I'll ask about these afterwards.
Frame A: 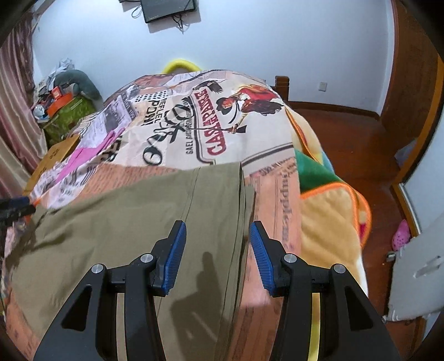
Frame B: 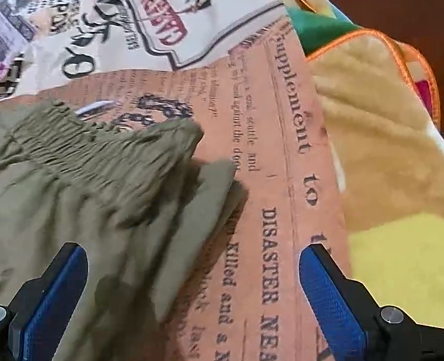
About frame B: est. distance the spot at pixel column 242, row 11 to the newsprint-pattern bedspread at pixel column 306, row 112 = 6.8 in.
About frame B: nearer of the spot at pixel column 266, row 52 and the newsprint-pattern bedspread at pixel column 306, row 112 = The newsprint-pattern bedspread at pixel column 306, row 112.
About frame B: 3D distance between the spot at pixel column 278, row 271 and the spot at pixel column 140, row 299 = 3.1 in.
